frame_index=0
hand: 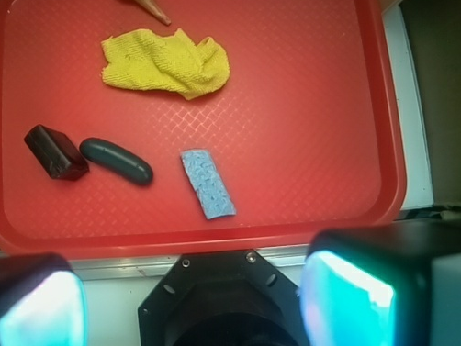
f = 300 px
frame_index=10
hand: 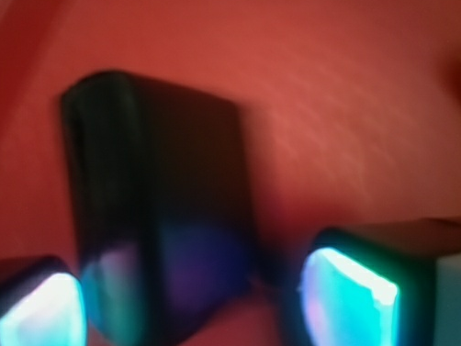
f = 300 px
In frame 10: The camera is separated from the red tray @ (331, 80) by 8 centimetres.
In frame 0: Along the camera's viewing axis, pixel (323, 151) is 30 centimetres out.
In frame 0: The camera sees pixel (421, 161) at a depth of 32 centimetres.
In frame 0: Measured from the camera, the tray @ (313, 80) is 30 centimetres away.
